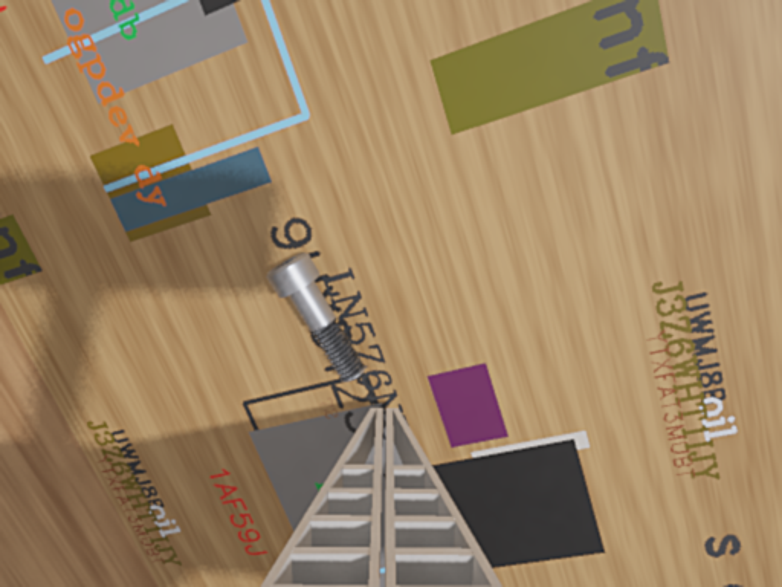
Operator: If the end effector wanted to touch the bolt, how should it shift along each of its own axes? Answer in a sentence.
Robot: The displacement from the fingertips to the bolt in the end-effector frame is 17 mm left, 33 mm up and 0 mm back.
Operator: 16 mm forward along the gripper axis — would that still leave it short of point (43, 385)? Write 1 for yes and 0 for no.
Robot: 1
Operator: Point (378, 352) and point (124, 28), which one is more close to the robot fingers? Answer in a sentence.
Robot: The jaws are nearer to one of point (378, 352) and point (124, 28), namely point (378, 352).
